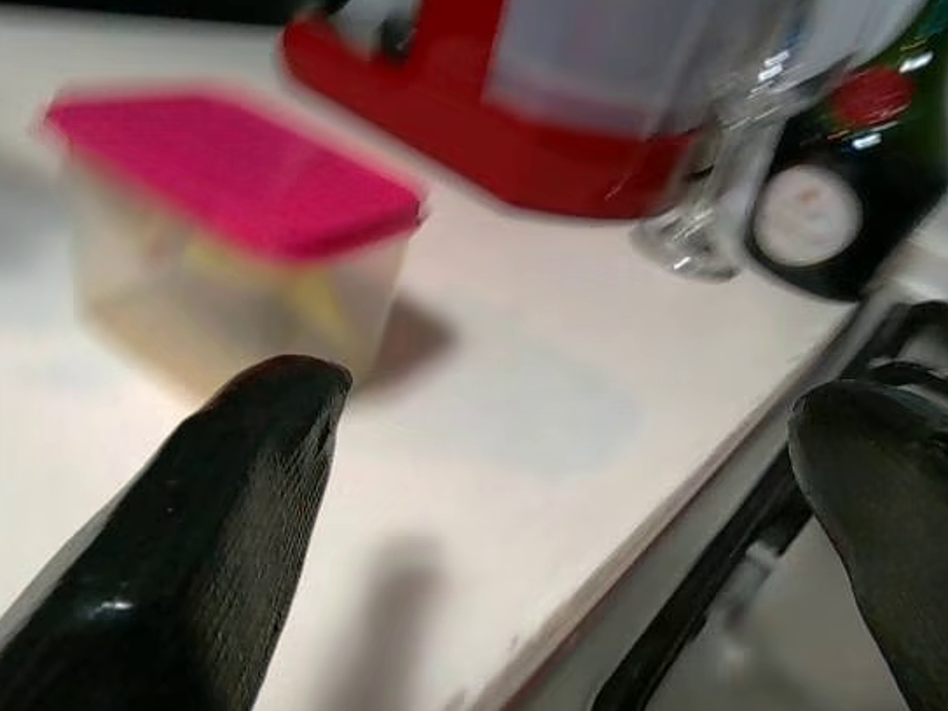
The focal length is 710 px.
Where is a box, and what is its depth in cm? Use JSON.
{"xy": [222, 236], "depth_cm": 17.0}
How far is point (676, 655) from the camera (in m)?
0.164
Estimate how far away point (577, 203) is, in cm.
40.8
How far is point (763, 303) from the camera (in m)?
0.398
